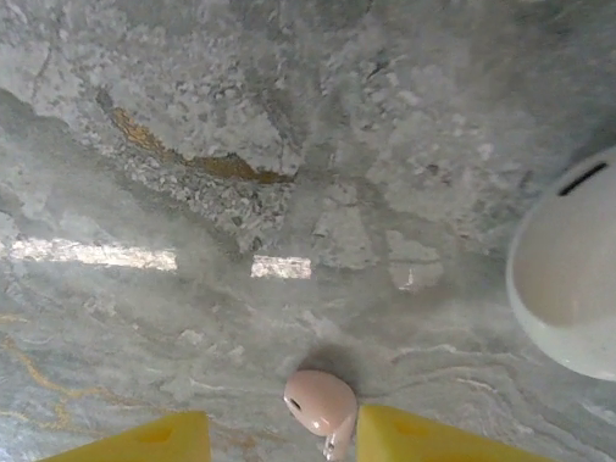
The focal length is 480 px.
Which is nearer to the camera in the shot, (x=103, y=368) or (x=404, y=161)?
(x=404, y=161)

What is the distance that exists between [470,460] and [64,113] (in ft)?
0.303

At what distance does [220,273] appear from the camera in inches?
4.15

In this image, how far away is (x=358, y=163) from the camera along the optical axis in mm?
95

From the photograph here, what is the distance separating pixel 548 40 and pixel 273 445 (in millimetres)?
116

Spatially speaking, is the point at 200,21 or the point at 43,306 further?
the point at 43,306

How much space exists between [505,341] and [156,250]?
85 millimetres

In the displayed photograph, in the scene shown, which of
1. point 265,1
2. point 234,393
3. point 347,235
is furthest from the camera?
point 234,393

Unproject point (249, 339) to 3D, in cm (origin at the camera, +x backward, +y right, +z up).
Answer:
(-11.4, -1.4, -2.6)

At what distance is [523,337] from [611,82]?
58 millimetres

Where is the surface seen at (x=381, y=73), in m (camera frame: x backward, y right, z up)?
(-0.087, 0.013, 0.028)

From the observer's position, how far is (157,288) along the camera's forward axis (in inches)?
4.20

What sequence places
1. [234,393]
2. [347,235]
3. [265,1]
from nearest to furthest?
[265,1] < [347,235] < [234,393]

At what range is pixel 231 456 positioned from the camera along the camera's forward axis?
133 millimetres

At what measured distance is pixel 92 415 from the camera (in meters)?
0.125

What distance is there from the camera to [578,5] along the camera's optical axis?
0.083 m

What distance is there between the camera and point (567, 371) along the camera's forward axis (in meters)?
0.120

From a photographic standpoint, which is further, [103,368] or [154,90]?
[103,368]

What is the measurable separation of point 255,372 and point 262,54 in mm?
75

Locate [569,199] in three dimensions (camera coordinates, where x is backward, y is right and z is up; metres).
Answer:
(-0.086, 0.046, 0.005)

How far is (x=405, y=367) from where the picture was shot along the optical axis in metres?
0.119

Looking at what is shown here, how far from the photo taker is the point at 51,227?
0.325ft

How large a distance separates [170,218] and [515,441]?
0.110 m
